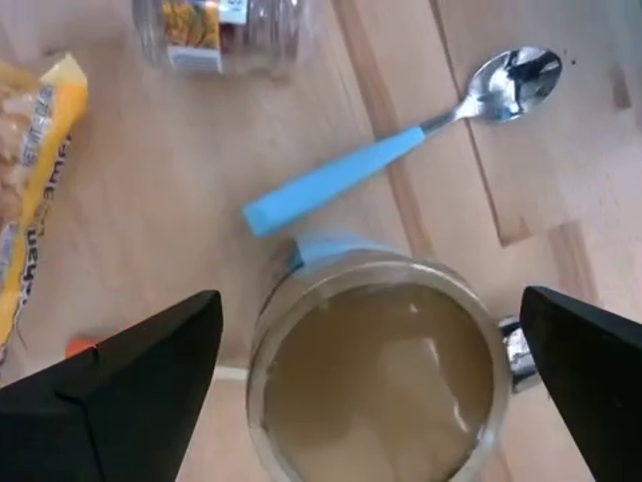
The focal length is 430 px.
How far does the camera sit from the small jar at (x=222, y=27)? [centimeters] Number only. 15.1
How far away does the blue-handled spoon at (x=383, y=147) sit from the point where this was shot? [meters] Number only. 0.191
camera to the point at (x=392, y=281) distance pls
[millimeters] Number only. 92
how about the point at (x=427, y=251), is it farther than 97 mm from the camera Yes
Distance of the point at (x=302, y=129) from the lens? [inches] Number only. 7.6
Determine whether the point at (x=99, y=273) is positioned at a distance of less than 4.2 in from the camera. No
